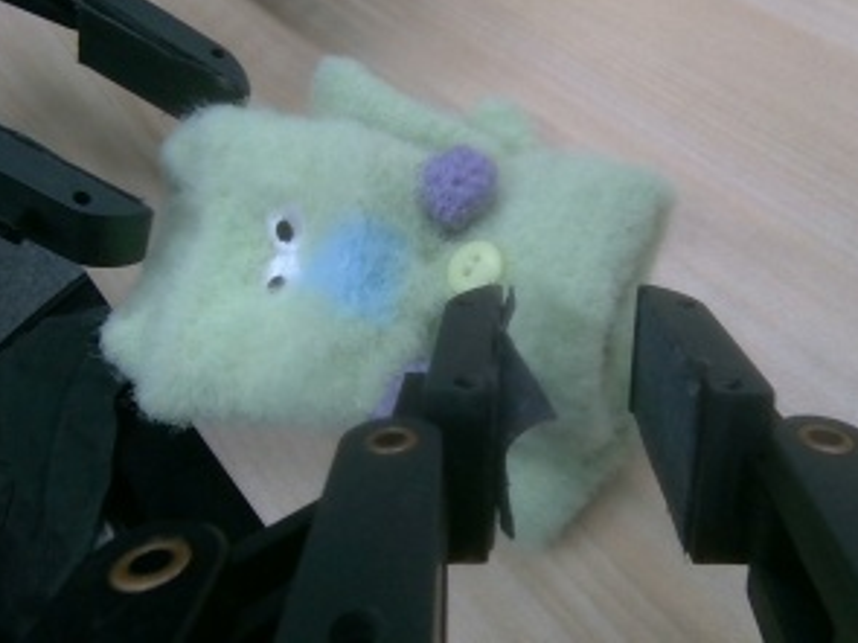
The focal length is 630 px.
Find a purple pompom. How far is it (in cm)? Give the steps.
Position in the image: (458, 184)
Endpoints: (420, 189), (495, 189)
Size in pixels = 495 - 420 = 75 px
True size ≈ 1.2 cm
Depth = focal length * true size / size in pixels = 630 * 1.2 / 75 = 10.1 cm
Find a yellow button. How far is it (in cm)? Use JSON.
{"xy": [478, 266], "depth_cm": 9.9}
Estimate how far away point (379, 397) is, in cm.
10.2
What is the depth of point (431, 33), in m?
0.20
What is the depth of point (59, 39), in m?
0.25
